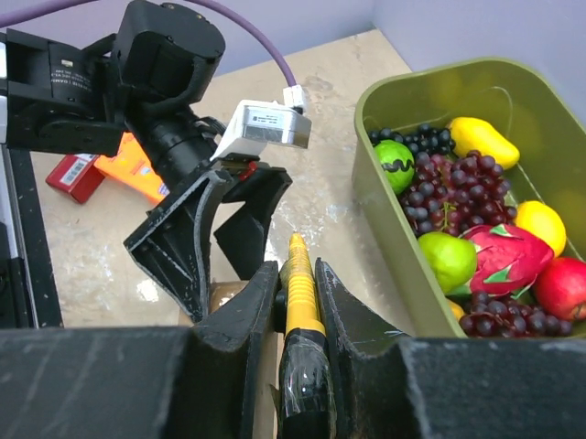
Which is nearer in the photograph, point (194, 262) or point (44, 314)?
point (194, 262)

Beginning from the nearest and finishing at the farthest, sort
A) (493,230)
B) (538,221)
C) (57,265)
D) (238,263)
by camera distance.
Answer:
(238,263), (493,230), (538,221), (57,265)

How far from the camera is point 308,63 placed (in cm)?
70.5

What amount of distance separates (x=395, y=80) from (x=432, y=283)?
0.270 metres

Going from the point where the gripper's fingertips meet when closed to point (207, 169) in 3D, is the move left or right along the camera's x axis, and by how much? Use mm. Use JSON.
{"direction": "left", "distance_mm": 65}

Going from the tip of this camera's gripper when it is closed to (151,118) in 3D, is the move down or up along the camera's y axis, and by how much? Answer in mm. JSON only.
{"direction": "up", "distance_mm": 107}

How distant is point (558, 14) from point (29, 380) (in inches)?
23.49

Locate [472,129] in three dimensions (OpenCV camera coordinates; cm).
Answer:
(26.2, -14.5, 54.2)

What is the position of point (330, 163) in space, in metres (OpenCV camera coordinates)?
(0.052, -0.105, 0.611)

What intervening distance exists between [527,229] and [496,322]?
0.546ft

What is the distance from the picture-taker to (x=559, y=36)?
1.458 feet

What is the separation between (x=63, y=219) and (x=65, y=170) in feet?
0.248

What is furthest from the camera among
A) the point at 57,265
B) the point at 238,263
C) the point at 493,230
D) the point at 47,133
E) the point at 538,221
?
the point at 57,265

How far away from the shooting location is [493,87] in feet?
1.712

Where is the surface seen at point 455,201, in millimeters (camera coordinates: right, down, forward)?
(225, -34, 521)

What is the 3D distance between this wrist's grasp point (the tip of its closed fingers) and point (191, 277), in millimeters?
150

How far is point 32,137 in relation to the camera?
0.866 ft

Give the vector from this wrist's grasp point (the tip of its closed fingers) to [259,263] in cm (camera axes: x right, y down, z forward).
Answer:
(-3.9, 2.1, 20.9)

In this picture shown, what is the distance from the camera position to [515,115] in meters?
0.529

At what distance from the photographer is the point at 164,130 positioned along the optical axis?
0.983 feet

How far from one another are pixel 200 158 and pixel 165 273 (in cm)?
9.8

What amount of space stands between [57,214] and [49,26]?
0.278 m

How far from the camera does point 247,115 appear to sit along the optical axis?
261 mm

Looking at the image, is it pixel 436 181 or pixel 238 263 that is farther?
pixel 436 181

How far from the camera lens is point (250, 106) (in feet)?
0.856

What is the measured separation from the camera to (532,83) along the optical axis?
1.597ft

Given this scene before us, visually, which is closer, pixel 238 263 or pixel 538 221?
pixel 238 263
